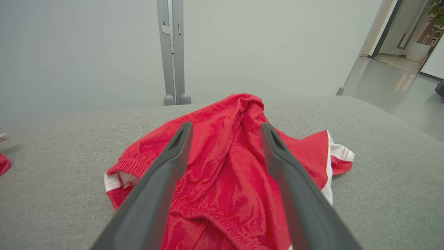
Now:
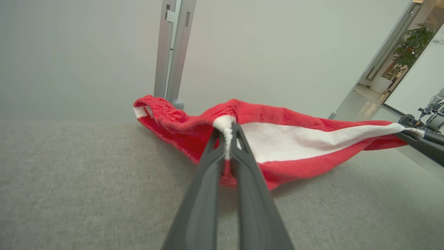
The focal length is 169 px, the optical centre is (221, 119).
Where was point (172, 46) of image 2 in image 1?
[172, 51]
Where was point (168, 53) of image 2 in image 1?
[170, 57]
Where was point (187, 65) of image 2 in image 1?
[187, 64]
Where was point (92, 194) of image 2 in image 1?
[118, 133]
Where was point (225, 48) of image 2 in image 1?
[215, 45]
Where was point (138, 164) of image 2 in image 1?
[142, 121]
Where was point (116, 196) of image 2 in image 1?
[129, 133]
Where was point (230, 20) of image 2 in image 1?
[214, 22]
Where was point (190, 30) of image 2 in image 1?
[183, 37]
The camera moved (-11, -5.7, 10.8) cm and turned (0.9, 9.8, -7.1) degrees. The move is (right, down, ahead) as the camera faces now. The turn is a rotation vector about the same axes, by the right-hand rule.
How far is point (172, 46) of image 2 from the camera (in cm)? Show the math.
Same point in image 1: (172, 51)
Lens distortion: small
Corrected for the turn = (172, 51) rotated by (-0.9, -9.8, 7.1) degrees = (149, 42)
Disparity in x = 149 − 172 = -23 px
Pixels from centre = 149 − 221 = -72 px
Depth = (focal length × move right − pixels from centre × move ahead) ÷ disparity = (169 × (-11) − (-72) × 10.8) ÷ (-23) = (-1859 − (-777.6)) ÷ (-23) = -1081.4 ÷ (-23) = 47.0 cm
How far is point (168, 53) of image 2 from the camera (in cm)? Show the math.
Same point in image 1: (170, 57)
Lens distortion: small
Corrected for the turn = (170, 57) rotated by (-0.9, -9.8, 7.1) degrees = (146, 48)
Disparity in x = 146 − 168 = -22 px
Pixels from centre = 146 − 221 = -75 px
Depth = (focal length × move right − pixels from centre × move ahead) ÷ disparity = (169 × (-11) − (-75) × 10.8) ÷ (-22) = (-1859 − (-810)) ÷ (-22) = -1049 ÷ (-22) = 47.7 cm
